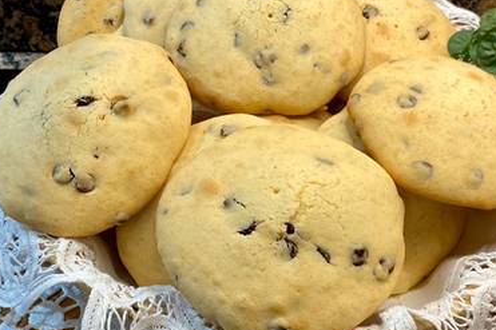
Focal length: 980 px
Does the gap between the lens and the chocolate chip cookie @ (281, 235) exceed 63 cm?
nope
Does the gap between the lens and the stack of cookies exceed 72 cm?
nope
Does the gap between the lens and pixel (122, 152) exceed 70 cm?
nope
